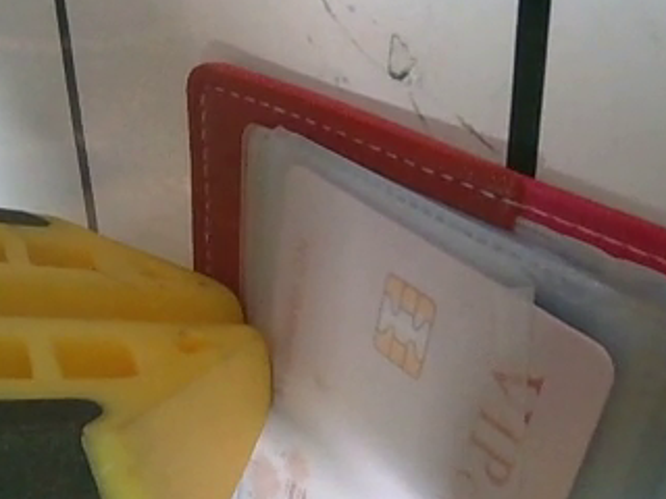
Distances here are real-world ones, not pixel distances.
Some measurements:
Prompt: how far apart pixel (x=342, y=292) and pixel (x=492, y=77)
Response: I'd say 3.5 cm.

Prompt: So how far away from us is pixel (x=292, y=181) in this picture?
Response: Maybe 11.7 cm.

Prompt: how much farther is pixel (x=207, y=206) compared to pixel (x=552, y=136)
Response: Roughly 4.6 cm farther from the camera.

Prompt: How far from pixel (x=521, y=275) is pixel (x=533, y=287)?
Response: Somewhere around 0.2 cm.

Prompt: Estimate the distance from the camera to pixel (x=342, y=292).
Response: Around 11.2 cm.

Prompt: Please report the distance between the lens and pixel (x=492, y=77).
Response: Approximately 9.4 cm.

